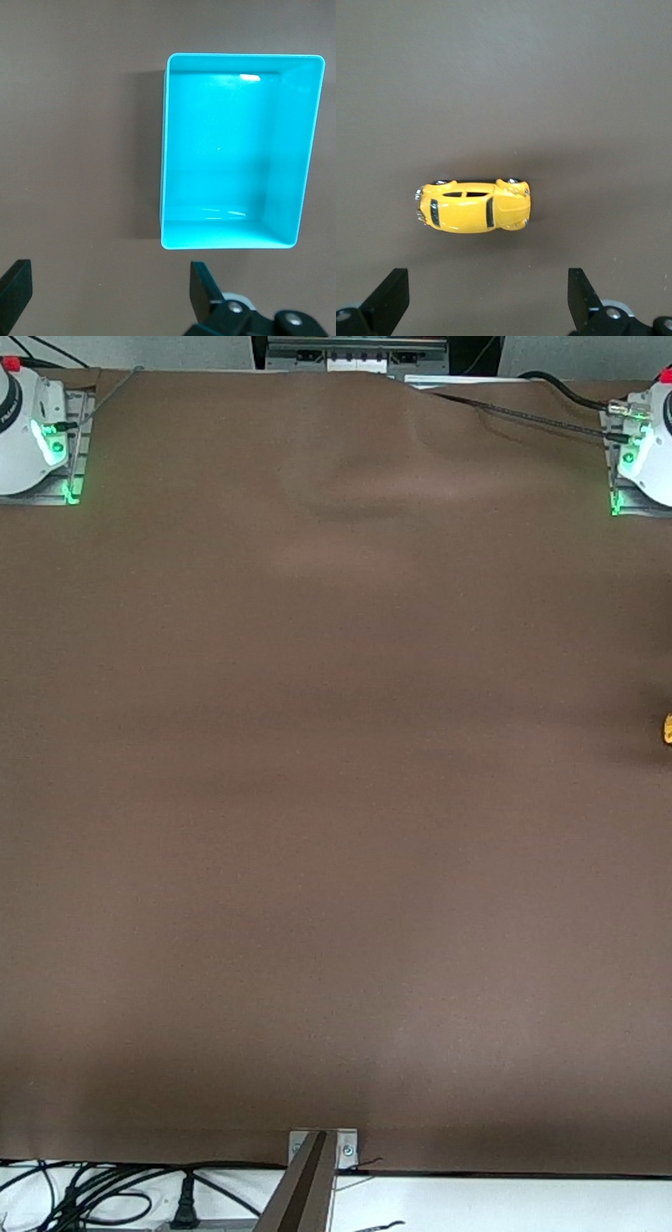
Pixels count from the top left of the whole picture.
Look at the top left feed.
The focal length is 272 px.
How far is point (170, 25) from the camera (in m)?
0.480
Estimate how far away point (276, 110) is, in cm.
51.8
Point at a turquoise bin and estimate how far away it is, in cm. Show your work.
Position in the image: (287, 153)
Endpoints: (239, 248), (244, 54)
Size in the image = √((244 − 239)² + (248 − 54)²) = 194 px
Actual size ≈ 31.7 cm
Depth = focal length × actual size ÷ size in the image = 272 × 31.7 ÷ 194 = 44.4 cm
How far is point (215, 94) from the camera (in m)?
0.510
